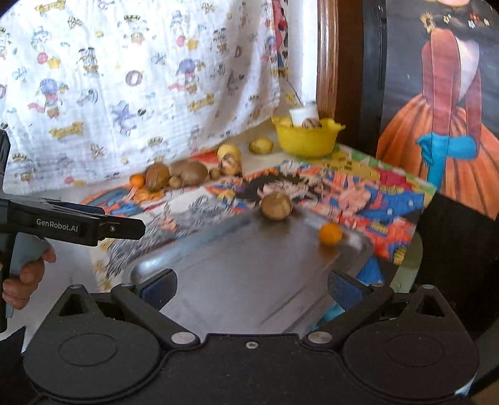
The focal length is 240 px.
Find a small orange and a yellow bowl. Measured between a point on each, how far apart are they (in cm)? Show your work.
Small orange: at (330, 232), depth ≈ 31.5 cm
Yellow bowl: at (311, 142), depth ≈ 58.5 cm
Difference across the image ≈ 21.8 cm
Depth difference = 58.5 - 31.5 = 27.0 cm
Total distance = √(difference across the image² + depth difference²) = √(21.8² + 27.0²) = 34.7 cm
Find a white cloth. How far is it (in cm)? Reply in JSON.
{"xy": [111, 88], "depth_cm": 34.1}
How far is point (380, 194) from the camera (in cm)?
41.1
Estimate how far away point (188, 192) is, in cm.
44.0
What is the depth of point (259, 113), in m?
0.621
